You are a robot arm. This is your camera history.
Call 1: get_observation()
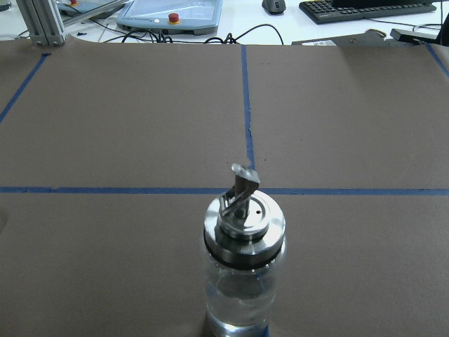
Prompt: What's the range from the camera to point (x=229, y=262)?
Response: Looks like 0.197 m.

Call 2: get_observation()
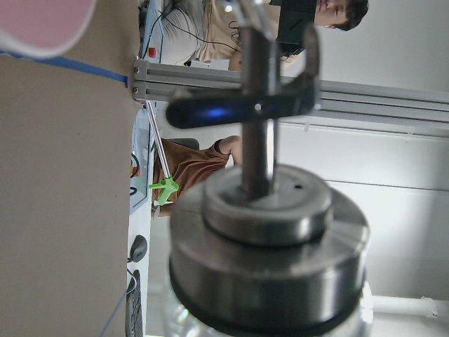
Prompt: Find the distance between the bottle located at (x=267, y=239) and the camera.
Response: Estimated at 0.141 m.

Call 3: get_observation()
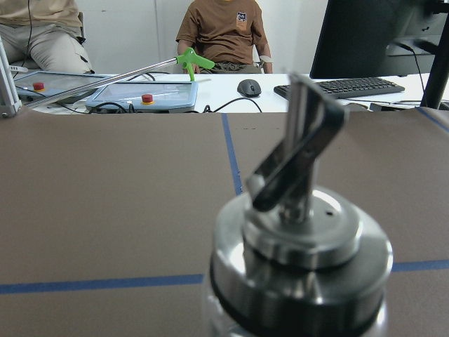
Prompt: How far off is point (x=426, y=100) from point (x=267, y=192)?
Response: approx 0.750 m

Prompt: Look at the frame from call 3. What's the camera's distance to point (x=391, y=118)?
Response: The camera is 0.631 m from point (x=391, y=118).

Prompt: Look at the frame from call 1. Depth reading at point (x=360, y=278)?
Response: Looks like 0.353 m.

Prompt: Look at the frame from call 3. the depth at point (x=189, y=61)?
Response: 1.103 m from the camera.

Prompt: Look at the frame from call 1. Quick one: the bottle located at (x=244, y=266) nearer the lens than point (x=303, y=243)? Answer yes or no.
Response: Yes

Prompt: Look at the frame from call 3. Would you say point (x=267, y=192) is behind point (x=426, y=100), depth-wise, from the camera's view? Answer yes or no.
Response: No

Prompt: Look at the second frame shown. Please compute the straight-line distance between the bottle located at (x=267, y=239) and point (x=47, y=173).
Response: ~0.257 m

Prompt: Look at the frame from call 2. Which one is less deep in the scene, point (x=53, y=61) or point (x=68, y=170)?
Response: Point (x=53, y=61) is closer to the camera.

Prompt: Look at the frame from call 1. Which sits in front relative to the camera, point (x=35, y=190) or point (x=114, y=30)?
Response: The nearer one is point (x=35, y=190).

